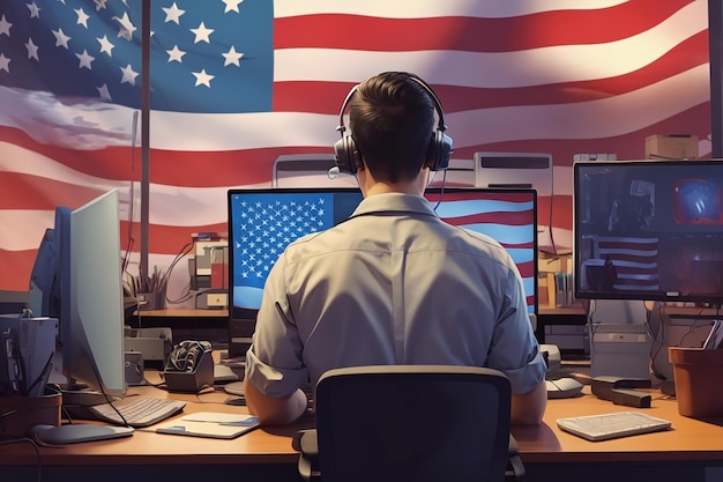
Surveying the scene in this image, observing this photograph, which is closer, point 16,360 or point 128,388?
point 16,360

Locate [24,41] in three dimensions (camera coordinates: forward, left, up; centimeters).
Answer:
(436, 188, 112)

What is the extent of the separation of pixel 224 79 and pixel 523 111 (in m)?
1.75

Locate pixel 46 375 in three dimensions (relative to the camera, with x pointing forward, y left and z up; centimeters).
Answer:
(161, 65, -28)

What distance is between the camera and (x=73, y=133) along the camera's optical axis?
14.5 ft

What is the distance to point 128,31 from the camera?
4.41 metres

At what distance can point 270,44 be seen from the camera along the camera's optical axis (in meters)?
4.55

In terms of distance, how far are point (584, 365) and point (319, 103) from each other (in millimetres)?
2730

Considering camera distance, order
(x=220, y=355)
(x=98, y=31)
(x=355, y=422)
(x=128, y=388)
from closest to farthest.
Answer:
(x=355, y=422)
(x=128, y=388)
(x=220, y=355)
(x=98, y=31)

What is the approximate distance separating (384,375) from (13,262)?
3867 mm

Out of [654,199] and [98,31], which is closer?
[654,199]

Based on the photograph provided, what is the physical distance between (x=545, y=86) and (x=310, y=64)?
138 cm

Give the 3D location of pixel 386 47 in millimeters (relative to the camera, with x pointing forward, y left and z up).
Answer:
(4562, -145, 1129)

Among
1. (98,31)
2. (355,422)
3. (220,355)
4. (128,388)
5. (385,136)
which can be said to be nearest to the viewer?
(355,422)

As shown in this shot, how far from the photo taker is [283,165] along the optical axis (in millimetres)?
3488

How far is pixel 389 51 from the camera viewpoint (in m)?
4.56

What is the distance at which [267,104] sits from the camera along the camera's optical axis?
455 cm

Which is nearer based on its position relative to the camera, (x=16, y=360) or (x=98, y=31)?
(x=16, y=360)

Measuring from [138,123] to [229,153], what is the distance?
1.75 feet

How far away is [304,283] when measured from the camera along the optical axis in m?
1.42

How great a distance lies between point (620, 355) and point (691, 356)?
1.22 ft

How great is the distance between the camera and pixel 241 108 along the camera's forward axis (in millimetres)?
4543

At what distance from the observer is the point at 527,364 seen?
1476mm
